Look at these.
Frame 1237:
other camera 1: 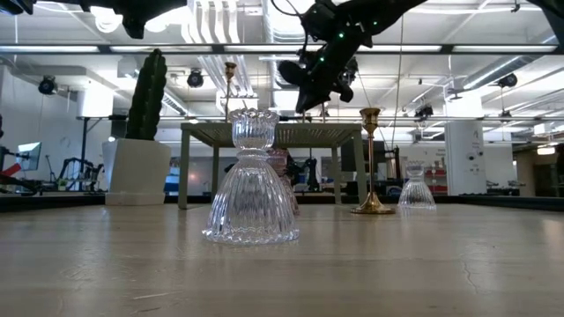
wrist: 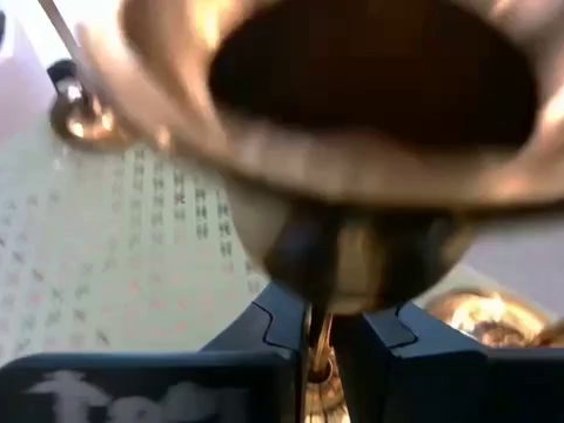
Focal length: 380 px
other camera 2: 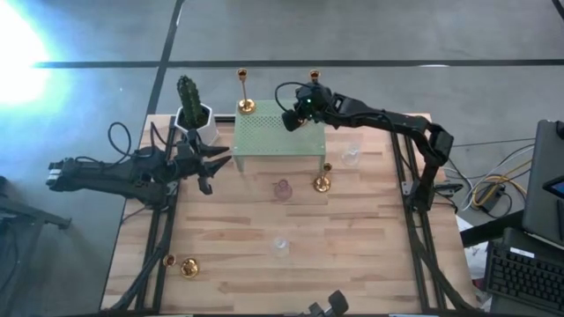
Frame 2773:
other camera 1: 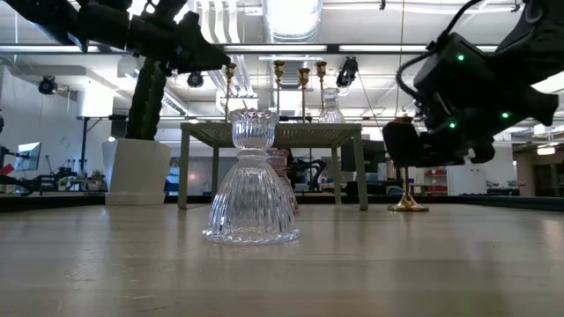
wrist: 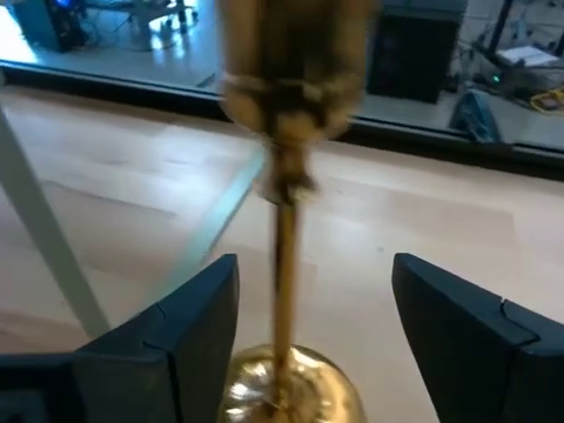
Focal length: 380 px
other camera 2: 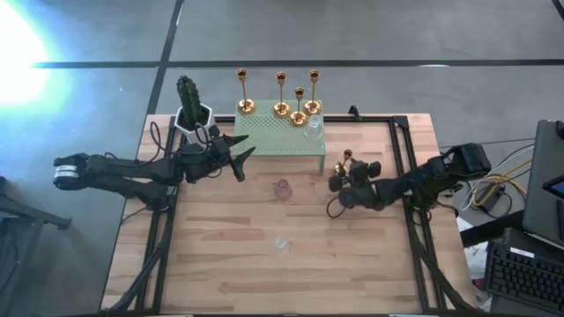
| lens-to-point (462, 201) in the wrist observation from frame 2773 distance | 26.1 cm. |
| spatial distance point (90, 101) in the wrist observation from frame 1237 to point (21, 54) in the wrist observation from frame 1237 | 15.1 cm. |
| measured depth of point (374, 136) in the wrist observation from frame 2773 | 31.0 cm. |
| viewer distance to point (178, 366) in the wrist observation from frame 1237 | 3.3 cm. |
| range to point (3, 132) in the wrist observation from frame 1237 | 32.6 cm. |
